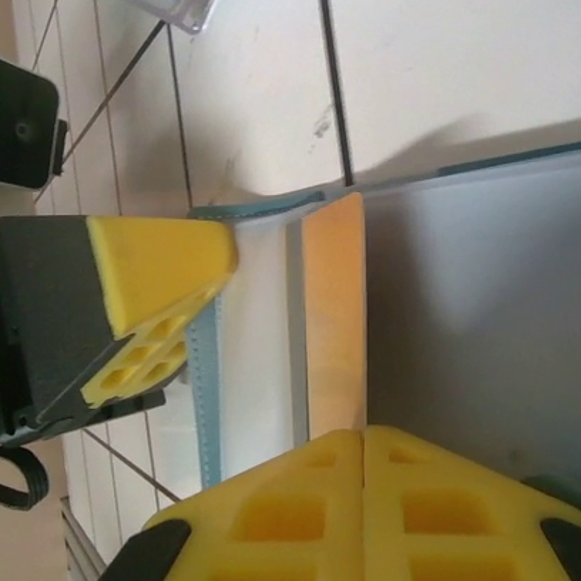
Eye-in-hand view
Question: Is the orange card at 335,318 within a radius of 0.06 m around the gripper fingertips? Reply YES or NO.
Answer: YES

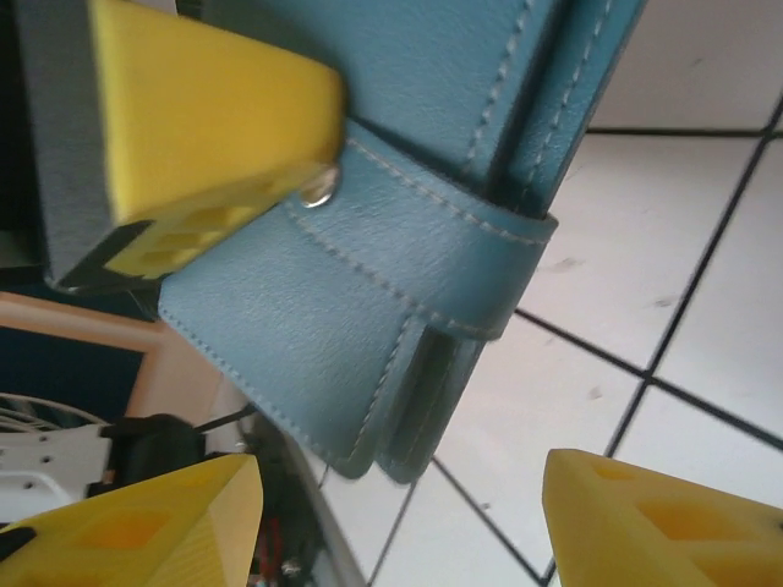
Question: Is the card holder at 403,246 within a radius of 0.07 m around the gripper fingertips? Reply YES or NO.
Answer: YES

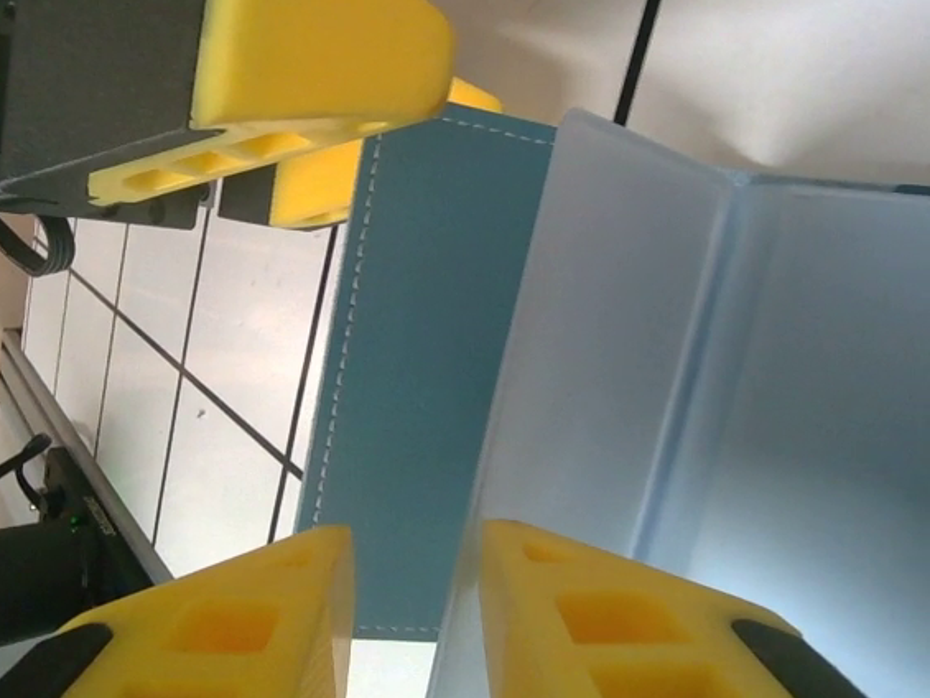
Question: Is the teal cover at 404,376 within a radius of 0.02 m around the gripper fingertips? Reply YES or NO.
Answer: NO

